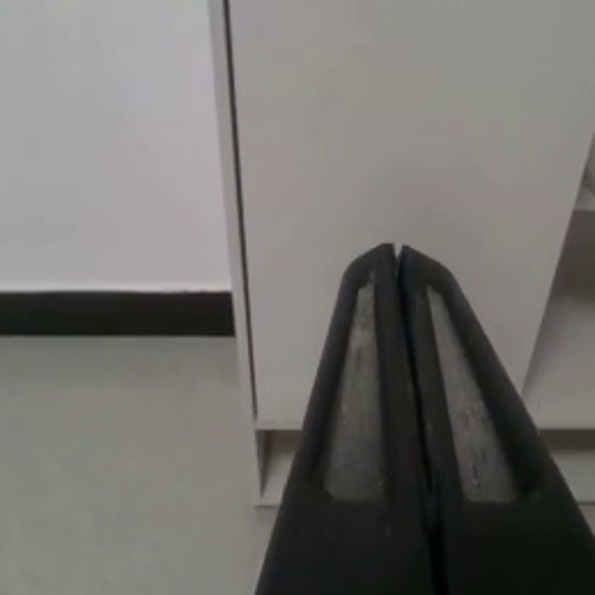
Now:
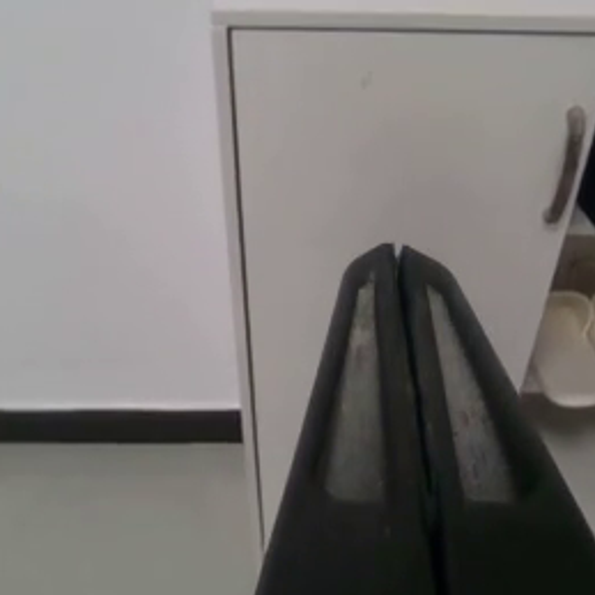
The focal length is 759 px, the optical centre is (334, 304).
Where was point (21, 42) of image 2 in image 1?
out of view
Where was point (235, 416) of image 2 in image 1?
[226, 302]
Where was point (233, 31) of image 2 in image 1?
out of view
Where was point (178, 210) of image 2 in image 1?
[153, 9]
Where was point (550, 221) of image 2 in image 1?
out of view
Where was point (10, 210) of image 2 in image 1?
out of view
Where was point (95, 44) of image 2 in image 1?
out of view
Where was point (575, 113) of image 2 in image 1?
out of view
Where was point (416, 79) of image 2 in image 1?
out of view
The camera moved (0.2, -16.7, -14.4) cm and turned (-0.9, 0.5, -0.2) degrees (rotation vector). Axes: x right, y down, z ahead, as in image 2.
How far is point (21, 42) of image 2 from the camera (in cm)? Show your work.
Match in image 1: out of view, so can't triangulate
Depth by eye ≈ 67.2 cm
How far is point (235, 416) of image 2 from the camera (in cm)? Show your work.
Match in image 1: (226, 302)
Lens distortion: small
With the camera's turn undone = (226, 302) rotated by (0.9, -0.5, 0.2) degrees = (219, 290)
Parallax in y = 290 − 416 = -126 px
Pixels from centre = 290 − 304 = -14 px
Depth = (focal length × move down − pixels from centre × move ahead) ÷ parallax = (759 × (-16.7) − (-14) × (-14.4)) ÷ (-126) = (-12675.3 − 201.6) ÷ (-126) = -12876.9 ÷ (-126) = 102.2 cm
